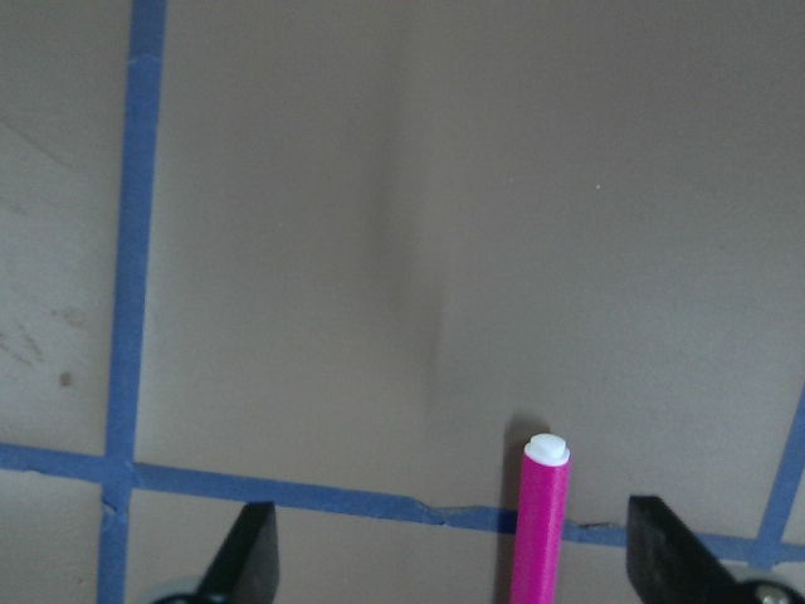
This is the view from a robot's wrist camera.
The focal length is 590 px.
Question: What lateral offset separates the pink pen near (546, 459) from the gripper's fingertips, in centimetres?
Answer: right by 3.6 cm

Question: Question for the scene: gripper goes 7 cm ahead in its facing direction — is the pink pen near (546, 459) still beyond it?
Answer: nope

